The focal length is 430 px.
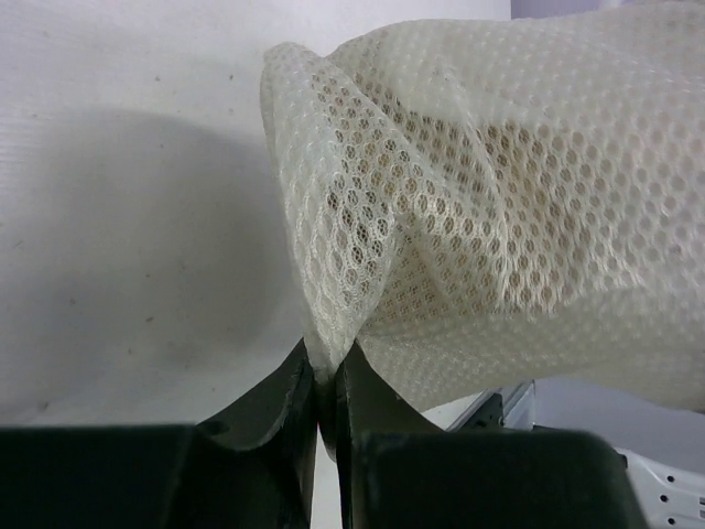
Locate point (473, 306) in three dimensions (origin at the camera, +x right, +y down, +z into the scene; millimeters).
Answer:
(32, 11, 123)

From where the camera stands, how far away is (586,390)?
71.0 centimetres

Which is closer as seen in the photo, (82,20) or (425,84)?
(425,84)

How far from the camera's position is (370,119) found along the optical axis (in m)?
0.12

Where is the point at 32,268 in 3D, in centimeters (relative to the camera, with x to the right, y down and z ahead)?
(-12.1, 0.0, 15.8)

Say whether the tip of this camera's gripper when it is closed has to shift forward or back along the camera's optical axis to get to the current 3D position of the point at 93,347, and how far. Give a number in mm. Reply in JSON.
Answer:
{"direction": "forward", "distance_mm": 26}

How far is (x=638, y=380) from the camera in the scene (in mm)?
141

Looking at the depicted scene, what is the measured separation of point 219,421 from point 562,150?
10.9 cm

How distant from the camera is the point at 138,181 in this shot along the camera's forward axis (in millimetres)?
190

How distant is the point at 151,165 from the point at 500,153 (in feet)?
0.51

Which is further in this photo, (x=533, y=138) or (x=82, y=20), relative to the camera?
(x=82, y=20)

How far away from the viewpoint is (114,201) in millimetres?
182

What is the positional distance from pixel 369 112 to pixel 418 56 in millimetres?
30

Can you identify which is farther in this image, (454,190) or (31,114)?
(31,114)

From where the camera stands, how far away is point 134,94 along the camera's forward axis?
189 millimetres

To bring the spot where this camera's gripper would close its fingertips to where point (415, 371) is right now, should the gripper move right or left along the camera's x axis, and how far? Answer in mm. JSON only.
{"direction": "right", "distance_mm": 29}

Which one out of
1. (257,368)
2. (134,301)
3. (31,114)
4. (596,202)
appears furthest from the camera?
(257,368)

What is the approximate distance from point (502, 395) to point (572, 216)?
1.826 ft

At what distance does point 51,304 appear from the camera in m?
0.16

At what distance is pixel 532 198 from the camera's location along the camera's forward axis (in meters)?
0.12

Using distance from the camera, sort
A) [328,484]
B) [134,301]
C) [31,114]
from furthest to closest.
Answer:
[328,484], [134,301], [31,114]

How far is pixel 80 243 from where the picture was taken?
171mm

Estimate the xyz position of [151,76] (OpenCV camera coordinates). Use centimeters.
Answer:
(-9.5, -8.8, 19.5)

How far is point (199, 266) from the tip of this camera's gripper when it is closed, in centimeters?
10.2

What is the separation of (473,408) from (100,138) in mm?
488

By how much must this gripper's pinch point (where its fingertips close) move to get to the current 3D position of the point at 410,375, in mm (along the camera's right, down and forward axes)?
(27, 16, 13)

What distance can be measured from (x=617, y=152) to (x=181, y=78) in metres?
0.19
